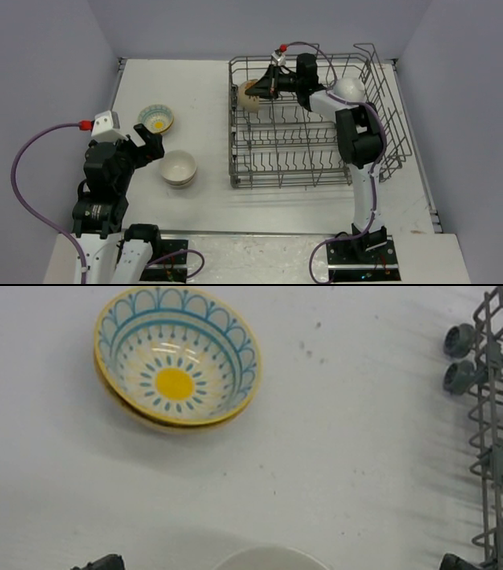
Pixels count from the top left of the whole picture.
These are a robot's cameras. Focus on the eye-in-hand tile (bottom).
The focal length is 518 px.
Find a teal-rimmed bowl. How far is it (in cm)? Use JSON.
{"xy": [178, 359], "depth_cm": 42.1}
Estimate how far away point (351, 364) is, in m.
0.506
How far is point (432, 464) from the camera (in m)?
0.497
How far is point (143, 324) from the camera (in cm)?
39.9
